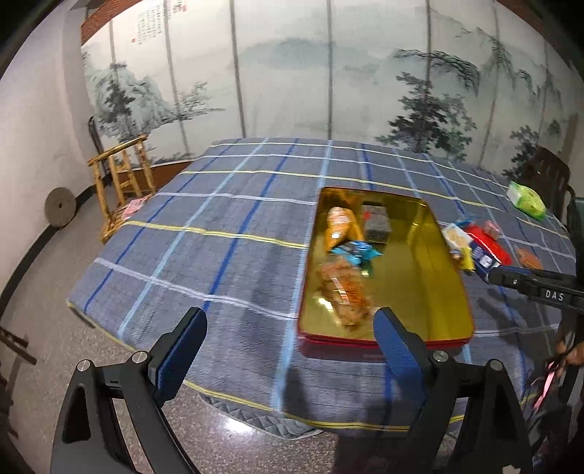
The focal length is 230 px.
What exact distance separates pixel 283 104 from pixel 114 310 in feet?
3.879

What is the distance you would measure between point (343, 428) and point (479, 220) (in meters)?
0.461

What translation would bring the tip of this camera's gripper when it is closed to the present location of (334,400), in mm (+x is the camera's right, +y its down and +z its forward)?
(40, 103, 35)

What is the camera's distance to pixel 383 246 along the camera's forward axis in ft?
0.997

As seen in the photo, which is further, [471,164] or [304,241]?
[471,164]

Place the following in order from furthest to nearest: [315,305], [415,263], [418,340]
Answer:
[415,263], [315,305], [418,340]

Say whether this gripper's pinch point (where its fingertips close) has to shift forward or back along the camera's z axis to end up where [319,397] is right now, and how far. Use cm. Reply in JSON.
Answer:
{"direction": "forward", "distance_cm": 3.8}

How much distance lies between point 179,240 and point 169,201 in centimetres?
14.8

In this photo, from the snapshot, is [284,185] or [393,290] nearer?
[393,290]

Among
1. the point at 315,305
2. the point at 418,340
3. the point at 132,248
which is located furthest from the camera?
the point at 132,248

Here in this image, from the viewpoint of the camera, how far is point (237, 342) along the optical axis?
211 mm

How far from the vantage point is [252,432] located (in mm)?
564

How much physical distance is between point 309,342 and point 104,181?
3236 mm

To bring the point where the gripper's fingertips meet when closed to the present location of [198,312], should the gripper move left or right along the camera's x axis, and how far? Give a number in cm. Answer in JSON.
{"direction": "left", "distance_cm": 4.5}

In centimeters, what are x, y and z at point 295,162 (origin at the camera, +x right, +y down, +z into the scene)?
(1.1, -20.8, 52.0)

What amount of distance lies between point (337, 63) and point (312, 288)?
3.683ft

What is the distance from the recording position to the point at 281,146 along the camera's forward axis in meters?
0.624

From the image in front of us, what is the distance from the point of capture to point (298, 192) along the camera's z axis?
1.363 ft

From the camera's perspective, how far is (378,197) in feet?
1.065

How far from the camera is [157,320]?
226 mm

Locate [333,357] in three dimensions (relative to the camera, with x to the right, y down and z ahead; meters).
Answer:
(0.040, 0.104, 0.193)

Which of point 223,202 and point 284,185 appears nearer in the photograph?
point 223,202

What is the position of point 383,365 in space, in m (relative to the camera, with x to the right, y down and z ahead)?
(0.092, 0.116, 0.186)

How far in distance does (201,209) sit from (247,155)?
0.877 ft

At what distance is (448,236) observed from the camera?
29.4 cm

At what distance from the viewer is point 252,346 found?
20.8cm

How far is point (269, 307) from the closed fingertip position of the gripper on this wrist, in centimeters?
11.7
